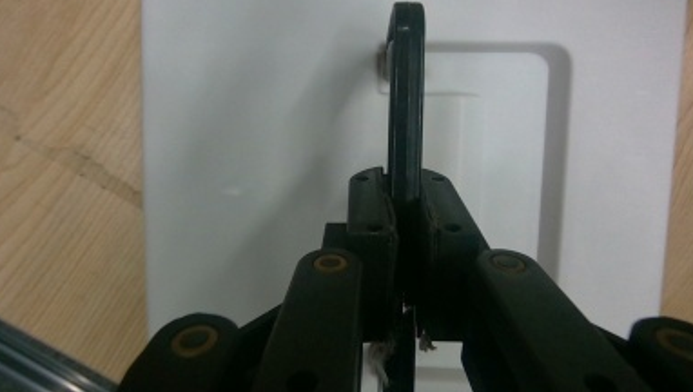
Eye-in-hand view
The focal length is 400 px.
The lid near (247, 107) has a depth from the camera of 16.6 cm.
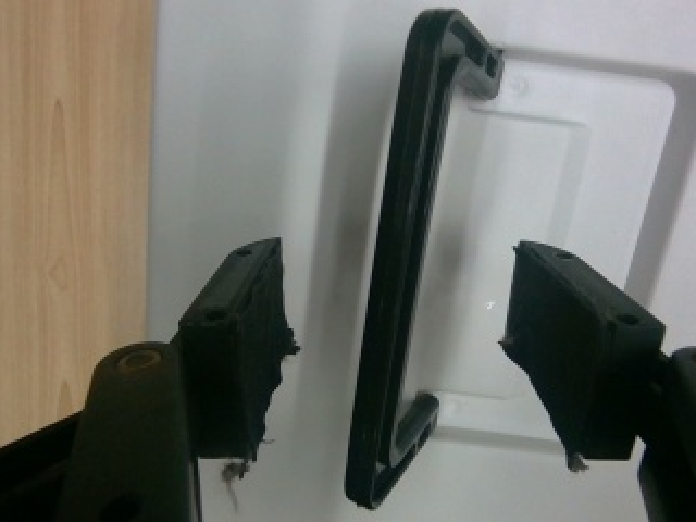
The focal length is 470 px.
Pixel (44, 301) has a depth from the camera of 30.0 cm.
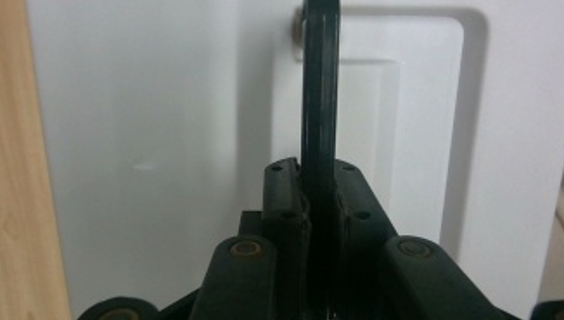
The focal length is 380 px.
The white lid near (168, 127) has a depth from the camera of 14.0 cm.
